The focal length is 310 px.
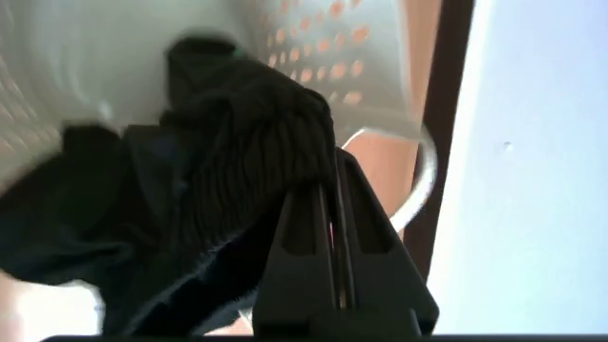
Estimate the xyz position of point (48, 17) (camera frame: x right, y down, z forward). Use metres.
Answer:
(-0.347, -0.208, 0.416)

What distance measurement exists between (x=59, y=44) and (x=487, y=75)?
30.48 inches

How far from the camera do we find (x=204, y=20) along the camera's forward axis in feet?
1.703

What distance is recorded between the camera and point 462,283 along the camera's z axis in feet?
2.227

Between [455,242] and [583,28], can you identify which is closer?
[583,28]

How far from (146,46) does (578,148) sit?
72.5 centimetres

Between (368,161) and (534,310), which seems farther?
(368,161)

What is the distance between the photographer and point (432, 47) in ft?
2.538

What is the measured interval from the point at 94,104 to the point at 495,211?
748 mm

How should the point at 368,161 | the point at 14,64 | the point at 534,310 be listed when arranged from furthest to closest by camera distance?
the point at 368,161 > the point at 534,310 > the point at 14,64

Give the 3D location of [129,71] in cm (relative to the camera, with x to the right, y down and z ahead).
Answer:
(-27.5, -15.7, 48.6)

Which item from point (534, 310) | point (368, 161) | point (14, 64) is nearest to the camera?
point (14, 64)

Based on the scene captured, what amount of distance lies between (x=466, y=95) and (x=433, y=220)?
30.1cm

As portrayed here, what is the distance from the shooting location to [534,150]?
22.44 inches

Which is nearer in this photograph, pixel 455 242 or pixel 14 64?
pixel 14 64

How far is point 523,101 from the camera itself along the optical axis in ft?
1.942

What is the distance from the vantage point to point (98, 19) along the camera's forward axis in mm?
455

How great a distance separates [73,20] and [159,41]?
0.114 m

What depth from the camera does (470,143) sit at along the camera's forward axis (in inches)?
27.04

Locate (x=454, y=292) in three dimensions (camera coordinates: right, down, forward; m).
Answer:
(0.340, 0.274, 0.694)

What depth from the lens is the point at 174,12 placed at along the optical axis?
50.3 centimetres

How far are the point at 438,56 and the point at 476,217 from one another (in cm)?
39.9

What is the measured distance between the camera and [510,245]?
59.5 cm
